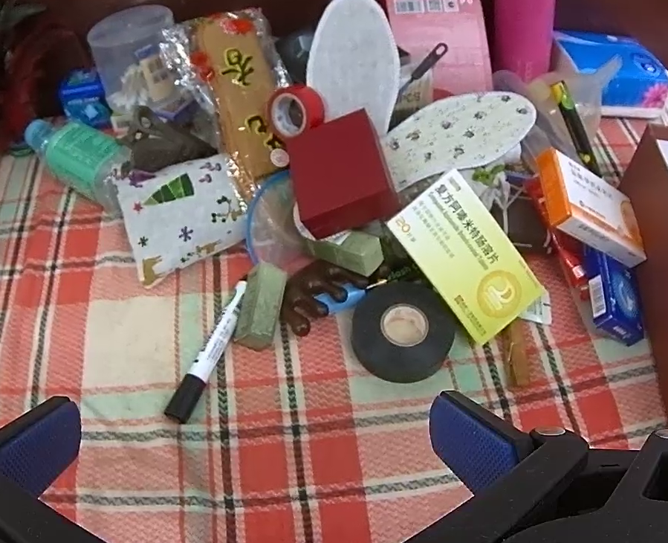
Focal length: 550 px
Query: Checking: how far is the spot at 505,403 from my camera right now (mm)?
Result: 390mm
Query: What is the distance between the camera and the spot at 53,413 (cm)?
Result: 11.8cm
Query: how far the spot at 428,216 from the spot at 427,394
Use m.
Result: 0.128m
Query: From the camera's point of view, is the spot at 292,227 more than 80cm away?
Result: No
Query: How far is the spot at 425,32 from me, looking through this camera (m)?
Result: 0.505m
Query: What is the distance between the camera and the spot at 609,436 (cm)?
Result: 37.0cm
